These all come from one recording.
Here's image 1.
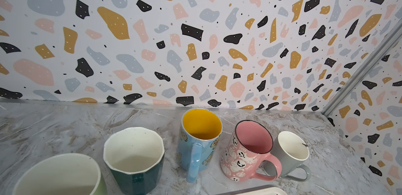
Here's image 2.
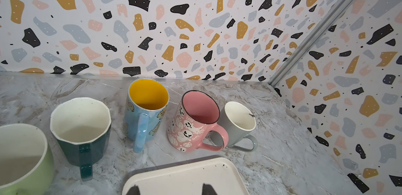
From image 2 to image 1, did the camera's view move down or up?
up
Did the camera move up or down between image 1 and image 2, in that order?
down
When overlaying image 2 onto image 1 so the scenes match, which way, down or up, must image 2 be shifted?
down
